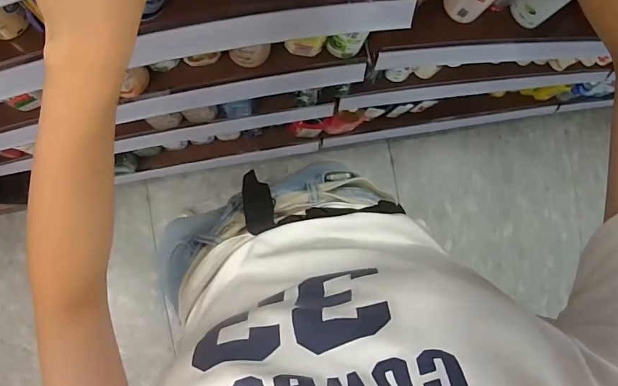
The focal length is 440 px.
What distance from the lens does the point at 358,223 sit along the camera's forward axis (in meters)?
0.388

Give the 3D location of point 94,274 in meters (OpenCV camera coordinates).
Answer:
(-0.152, 0.061, 0.286)

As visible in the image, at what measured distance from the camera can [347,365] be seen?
0.749ft

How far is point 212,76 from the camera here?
69.2 cm

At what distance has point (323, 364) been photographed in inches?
9.17

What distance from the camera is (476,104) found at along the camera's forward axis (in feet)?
4.616

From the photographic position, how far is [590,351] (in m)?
0.174

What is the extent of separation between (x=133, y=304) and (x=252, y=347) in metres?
1.358

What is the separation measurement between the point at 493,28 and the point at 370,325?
2.262 feet

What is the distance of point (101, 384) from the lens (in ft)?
0.864

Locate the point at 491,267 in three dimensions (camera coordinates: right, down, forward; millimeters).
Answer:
(704, 286, 1564)

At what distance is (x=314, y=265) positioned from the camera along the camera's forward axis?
0.344 metres

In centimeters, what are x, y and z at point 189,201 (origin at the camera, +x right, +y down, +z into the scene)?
(-40.1, 3.0, 144.5)

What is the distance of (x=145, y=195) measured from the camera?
54.86 inches

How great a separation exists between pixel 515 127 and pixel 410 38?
1.096 m

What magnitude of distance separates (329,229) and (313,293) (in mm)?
91
